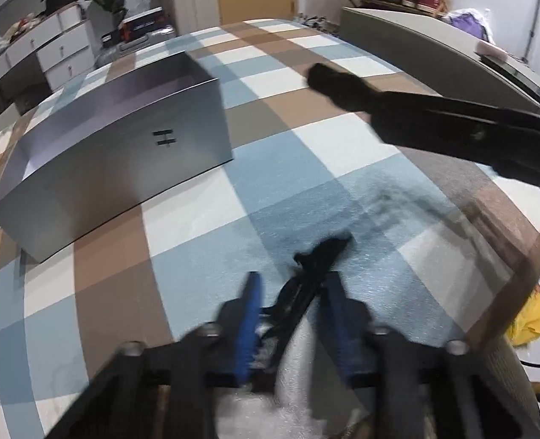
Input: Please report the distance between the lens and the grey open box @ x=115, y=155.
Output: ~13.3 centimetres
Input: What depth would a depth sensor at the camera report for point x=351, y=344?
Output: ~7.0 centimetres
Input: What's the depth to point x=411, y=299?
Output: ~11.6 centimetres
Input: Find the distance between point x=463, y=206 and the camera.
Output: ~14.6 centimetres
